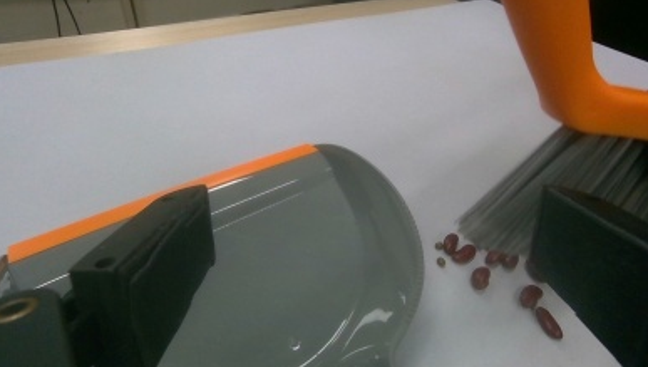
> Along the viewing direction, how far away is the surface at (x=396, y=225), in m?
0.205
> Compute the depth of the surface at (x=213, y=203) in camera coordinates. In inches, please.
8.3
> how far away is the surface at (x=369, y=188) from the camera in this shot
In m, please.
0.215
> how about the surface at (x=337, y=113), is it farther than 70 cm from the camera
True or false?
False.
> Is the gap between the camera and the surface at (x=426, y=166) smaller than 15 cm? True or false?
False.
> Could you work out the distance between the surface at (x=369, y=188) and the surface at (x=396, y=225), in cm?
2.7
